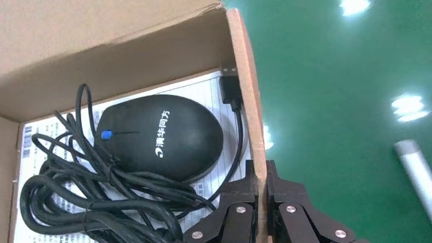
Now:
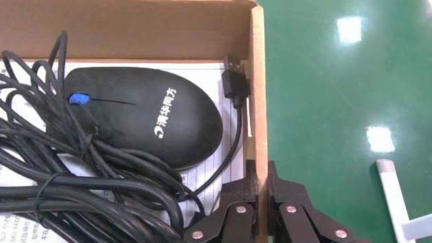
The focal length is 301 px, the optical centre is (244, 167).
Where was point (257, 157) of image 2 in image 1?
moved
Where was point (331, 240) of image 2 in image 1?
on the gripper
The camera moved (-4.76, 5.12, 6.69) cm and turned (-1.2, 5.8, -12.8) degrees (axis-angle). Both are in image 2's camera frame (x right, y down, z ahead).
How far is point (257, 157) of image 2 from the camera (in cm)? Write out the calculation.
Same point in image 1: it moved, so can't triangulate
Estimated depth ~ 14.5 cm
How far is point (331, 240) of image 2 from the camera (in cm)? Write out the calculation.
Same point in image 1: it moves with the camera, so can't triangulate
Estimated depth ~ 9.8 cm
